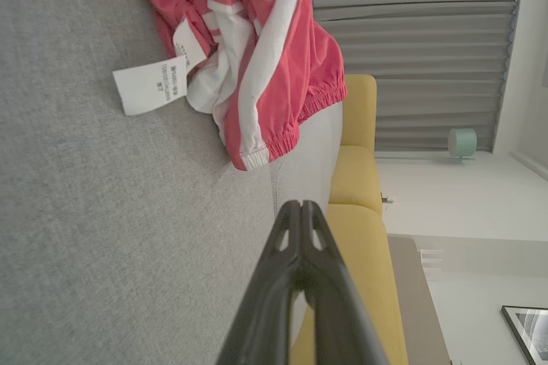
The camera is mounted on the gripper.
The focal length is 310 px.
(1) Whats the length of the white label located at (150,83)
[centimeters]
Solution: 3.2 centimeters
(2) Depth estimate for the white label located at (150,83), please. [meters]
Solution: 0.146 meters
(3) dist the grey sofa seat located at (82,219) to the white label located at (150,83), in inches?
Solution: 2.7 inches
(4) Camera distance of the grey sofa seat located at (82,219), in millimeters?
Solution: 130 millimeters
